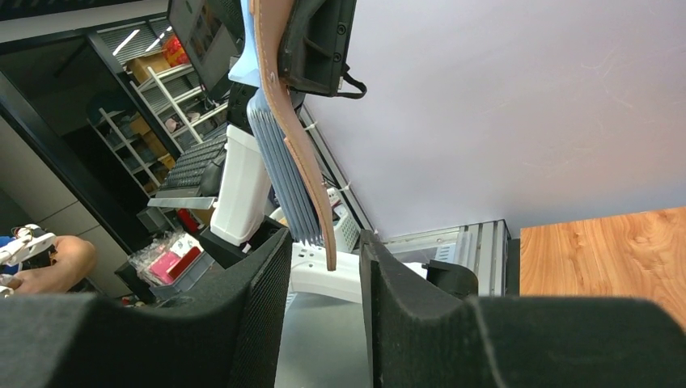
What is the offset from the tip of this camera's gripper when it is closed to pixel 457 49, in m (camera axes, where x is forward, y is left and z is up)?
(0.418, -0.199, 0.253)

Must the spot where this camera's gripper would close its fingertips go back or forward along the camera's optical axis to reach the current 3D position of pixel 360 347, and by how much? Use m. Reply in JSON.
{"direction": "forward", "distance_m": 0.450}

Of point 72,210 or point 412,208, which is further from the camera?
point 72,210

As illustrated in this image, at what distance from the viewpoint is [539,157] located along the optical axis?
0.608m

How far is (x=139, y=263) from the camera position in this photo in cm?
326.3

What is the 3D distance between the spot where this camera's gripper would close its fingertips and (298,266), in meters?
0.329

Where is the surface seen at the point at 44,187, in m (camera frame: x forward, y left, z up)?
(3.419, 2.935, 0.047)

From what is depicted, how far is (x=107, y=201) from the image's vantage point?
11.930ft

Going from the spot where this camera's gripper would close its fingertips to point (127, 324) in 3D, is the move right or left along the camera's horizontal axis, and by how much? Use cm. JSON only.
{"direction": "left", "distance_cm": 1.9}

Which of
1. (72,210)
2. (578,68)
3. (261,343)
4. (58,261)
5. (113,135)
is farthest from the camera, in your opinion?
(113,135)

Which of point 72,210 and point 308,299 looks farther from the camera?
point 72,210

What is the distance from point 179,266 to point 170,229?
0.885 metres

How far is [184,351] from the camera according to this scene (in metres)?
0.052

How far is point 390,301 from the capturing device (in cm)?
7.7

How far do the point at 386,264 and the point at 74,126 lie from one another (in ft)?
15.020

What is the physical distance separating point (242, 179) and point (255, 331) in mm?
346

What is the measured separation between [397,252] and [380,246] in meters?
0.682

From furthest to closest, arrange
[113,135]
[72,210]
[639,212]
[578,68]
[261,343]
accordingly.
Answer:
1. [113,135]
2. [72,210]
3. [639,212]
4. [578,68]
5. [261,343]

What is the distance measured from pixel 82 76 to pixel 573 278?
4763mm

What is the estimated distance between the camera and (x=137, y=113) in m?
4.047

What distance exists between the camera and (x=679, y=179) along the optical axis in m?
0.537

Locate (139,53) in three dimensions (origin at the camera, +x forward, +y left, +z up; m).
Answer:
(3.957, 2.297, 1.587)

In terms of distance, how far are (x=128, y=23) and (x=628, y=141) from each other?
4.822m

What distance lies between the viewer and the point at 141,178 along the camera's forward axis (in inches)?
159.32

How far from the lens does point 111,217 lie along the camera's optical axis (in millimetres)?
3606

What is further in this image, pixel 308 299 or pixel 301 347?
pixel 308 299

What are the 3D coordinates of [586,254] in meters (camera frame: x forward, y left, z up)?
(0.539, -0.385, -0.098)
